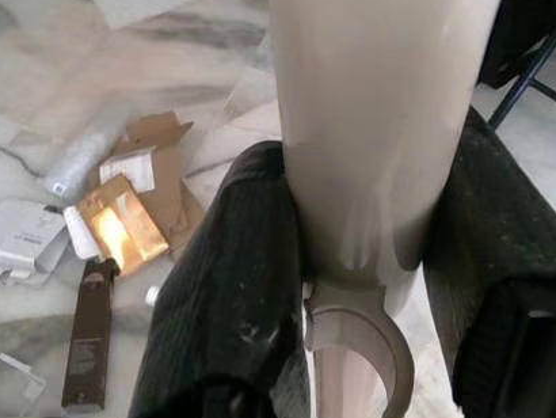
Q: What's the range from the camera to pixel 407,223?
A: Maybe 7.1 cm.
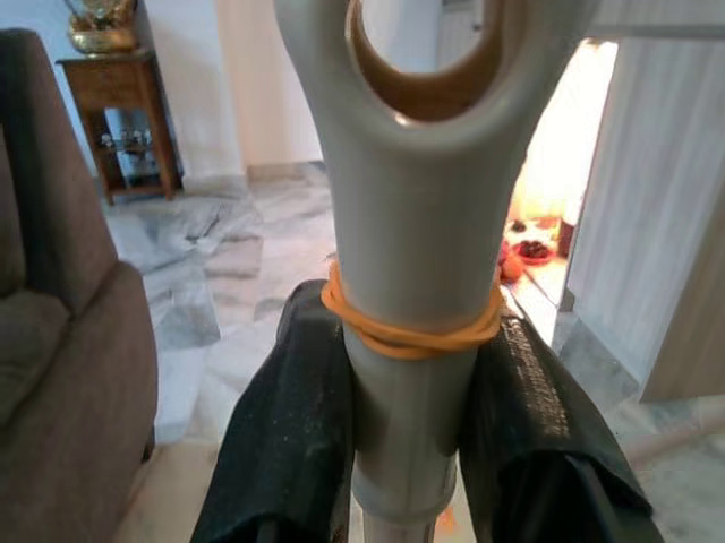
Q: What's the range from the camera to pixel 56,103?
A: Maybe 81.5 cm.
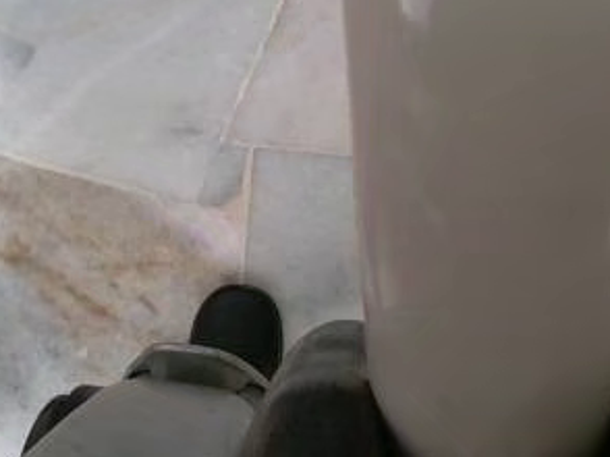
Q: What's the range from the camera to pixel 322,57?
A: Maybe 64.7 cm.
